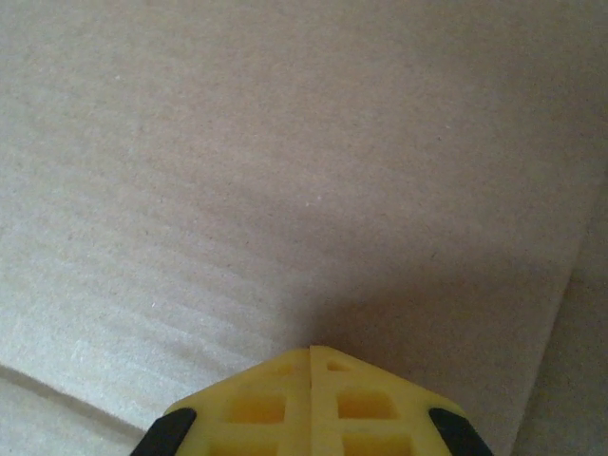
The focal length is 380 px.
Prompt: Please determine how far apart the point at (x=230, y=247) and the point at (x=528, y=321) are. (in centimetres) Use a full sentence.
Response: The direct distance between the point at (x=230, y=247) and the point at (x=528, y=321) works out to 7.7 cm.

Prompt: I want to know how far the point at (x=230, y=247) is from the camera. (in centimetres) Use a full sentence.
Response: Measured from the camera, the point at (x=230, y=247) is 10.1 cm away.

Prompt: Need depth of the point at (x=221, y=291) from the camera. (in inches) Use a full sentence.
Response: In this image, the depth of the point at (x=221, y=291) is roughly 3.9 in.

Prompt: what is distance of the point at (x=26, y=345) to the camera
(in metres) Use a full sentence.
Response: The camera sees the point at (x=26, y=345) at a depth of 0.106 m.

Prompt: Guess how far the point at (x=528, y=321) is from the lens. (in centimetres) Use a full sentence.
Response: Measured from the camera, the point at (x=528, y=321) is 9.0 cm away.

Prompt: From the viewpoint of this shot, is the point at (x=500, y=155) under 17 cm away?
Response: Yes.

